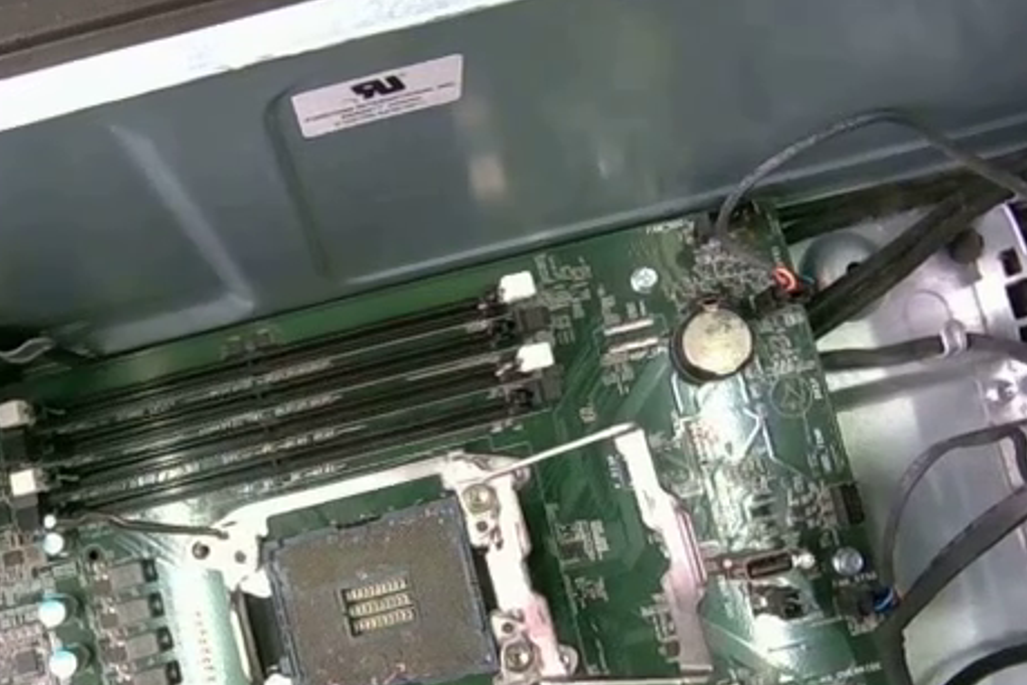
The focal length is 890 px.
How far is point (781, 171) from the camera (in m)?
0.253
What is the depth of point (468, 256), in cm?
25.9
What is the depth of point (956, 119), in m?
0.243
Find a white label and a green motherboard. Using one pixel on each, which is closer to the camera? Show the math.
White label: at (403, 90), depth ≈ 15.7 cm
Green motherboard: at (542, 482), depth ≈ 26.0 cm
Depths: 15.7 < 26.0
Closer: white label
